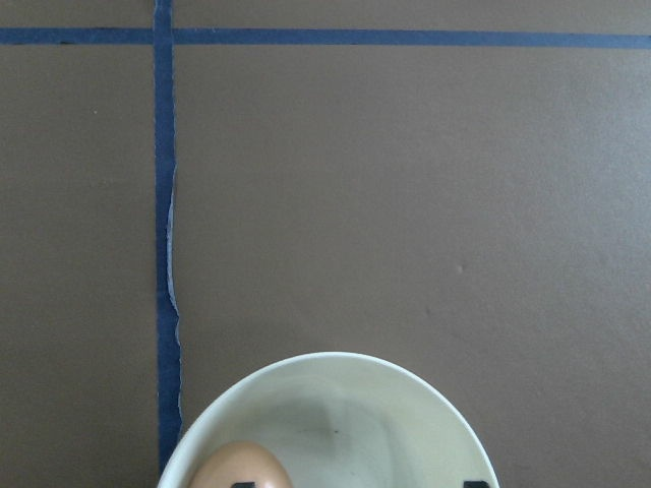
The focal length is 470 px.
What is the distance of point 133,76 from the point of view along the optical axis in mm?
238

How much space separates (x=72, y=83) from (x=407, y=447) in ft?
0.76

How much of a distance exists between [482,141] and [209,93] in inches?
5.82

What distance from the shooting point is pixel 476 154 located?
0.26 m

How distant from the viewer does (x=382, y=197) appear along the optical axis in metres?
0.24

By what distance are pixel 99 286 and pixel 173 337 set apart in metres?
0.04

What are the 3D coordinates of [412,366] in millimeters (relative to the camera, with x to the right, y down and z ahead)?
(41, 56, 223)

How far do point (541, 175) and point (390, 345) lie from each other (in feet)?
0.42

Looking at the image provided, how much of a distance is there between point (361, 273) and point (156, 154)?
11.6 cm

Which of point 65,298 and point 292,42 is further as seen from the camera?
point 292,42

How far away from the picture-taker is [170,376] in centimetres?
20.6

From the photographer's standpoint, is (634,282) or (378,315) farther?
(634,282)

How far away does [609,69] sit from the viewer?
0.938 ft

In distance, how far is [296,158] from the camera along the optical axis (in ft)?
0.79

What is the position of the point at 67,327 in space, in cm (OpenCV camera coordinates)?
(-11.2, 3.5, 20.6)

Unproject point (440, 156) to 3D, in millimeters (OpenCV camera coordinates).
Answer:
(61, -49, 253)

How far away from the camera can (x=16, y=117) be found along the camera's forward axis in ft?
0.73

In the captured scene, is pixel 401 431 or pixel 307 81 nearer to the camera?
pixel 401 431

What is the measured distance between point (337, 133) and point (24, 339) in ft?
0.57

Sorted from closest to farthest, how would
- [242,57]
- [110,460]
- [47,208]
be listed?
[110,460], [47,208], [242,57]

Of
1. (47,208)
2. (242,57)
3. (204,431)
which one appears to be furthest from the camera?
(242,57)

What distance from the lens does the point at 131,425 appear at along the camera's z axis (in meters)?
0.20

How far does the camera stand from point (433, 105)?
261 millimetres
